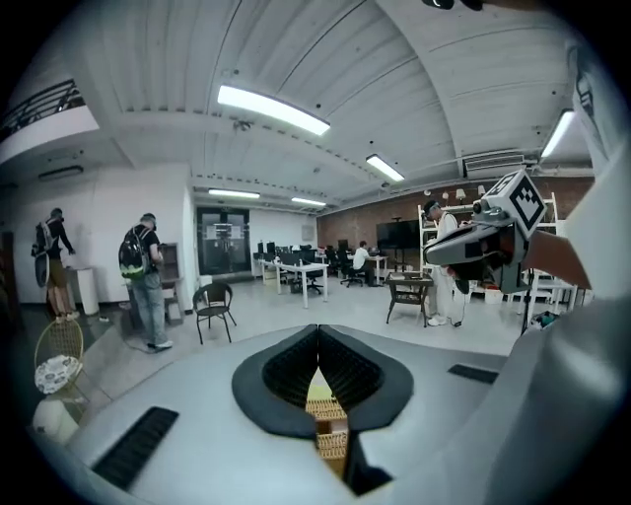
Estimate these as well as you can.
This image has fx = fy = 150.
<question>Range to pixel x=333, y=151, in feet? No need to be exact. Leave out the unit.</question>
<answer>8</answer>
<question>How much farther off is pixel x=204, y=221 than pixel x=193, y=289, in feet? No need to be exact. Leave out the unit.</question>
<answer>5</answer>
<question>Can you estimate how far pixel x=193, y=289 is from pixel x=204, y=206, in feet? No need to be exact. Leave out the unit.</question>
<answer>10</answer>
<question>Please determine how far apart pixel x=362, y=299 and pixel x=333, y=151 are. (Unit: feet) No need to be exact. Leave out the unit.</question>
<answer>10</answer>
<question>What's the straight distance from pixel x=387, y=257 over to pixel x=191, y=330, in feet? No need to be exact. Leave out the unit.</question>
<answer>15</answer>
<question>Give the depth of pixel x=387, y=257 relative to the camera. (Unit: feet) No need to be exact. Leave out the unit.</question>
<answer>13</answer>
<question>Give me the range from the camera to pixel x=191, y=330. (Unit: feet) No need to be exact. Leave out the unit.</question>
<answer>5</answer>
